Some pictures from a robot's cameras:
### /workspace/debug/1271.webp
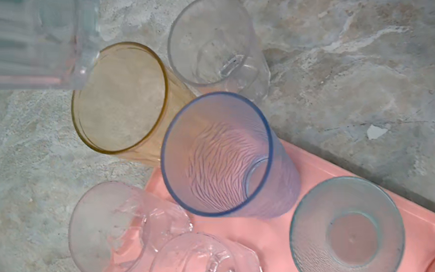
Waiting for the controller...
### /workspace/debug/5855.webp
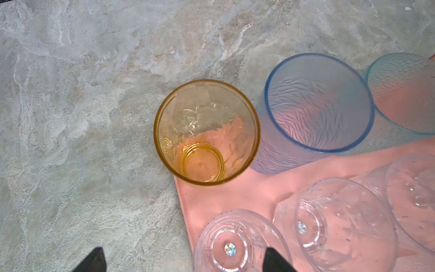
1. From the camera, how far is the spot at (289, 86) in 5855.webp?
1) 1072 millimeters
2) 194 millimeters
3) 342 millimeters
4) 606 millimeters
2
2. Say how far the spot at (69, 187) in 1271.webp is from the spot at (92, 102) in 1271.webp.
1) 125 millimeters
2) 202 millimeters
2
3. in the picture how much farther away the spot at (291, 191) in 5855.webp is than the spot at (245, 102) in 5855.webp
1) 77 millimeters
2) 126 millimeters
2
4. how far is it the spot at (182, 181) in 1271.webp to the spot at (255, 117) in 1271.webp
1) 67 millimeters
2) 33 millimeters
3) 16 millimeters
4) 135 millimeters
1
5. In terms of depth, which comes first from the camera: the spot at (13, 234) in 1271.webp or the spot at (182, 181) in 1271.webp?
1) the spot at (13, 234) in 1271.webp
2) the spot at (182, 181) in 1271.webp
2
